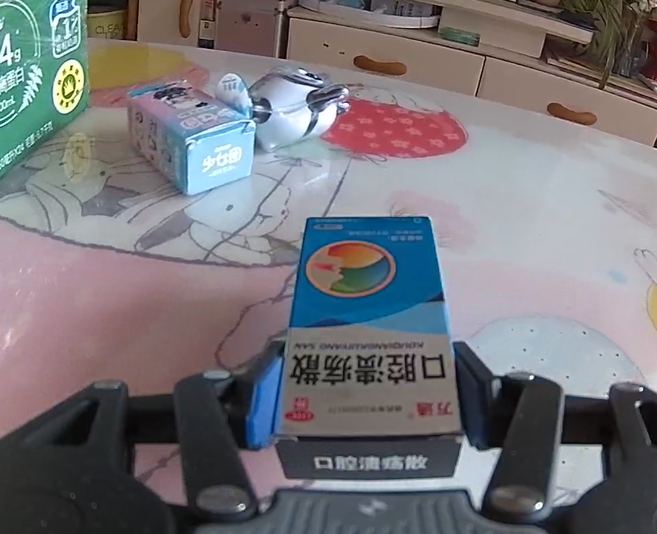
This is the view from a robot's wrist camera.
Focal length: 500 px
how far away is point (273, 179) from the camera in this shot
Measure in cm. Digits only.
28.0
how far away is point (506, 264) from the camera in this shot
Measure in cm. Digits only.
23.2
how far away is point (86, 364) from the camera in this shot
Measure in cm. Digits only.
16.3
